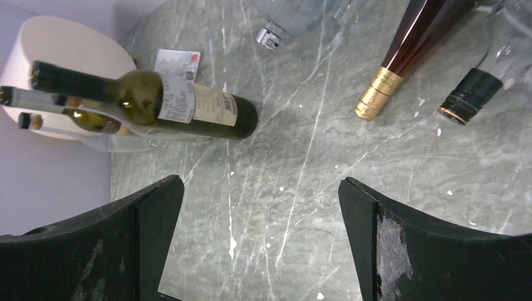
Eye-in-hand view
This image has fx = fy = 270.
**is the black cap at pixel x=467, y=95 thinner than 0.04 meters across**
yes

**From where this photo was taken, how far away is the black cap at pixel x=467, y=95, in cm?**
24.1

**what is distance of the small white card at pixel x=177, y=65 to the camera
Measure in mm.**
617

